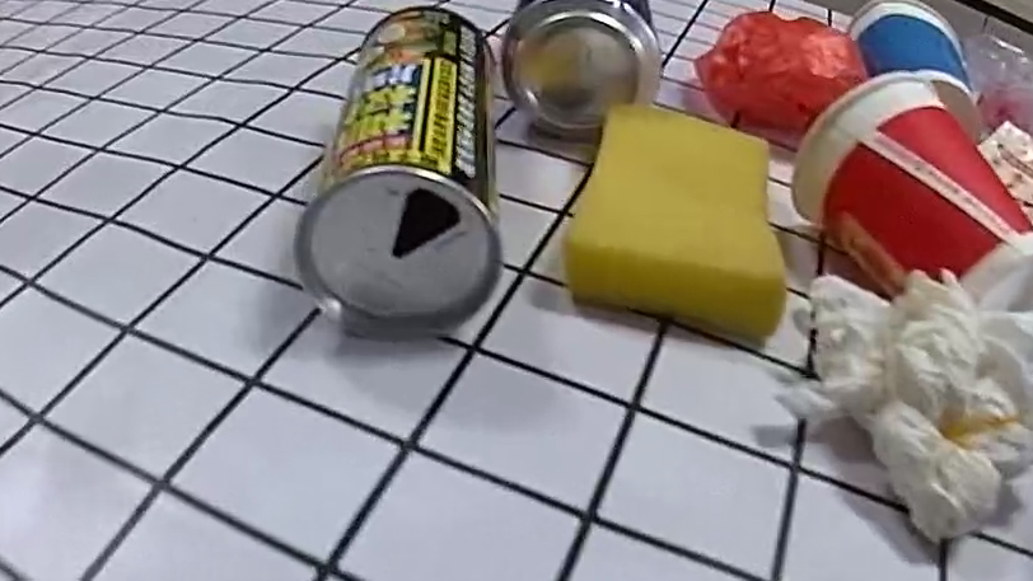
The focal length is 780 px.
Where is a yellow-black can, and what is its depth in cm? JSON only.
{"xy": [410, 170], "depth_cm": 17.8}
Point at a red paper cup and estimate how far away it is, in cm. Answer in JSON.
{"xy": [914, 190], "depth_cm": 20.8}
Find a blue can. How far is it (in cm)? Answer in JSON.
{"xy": [583, 43], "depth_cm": 26.3}
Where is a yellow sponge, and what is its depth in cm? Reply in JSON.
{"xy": [677, 220], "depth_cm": 22.0}
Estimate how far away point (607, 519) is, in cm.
17.3
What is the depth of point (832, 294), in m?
0.219
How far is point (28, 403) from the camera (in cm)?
18.3
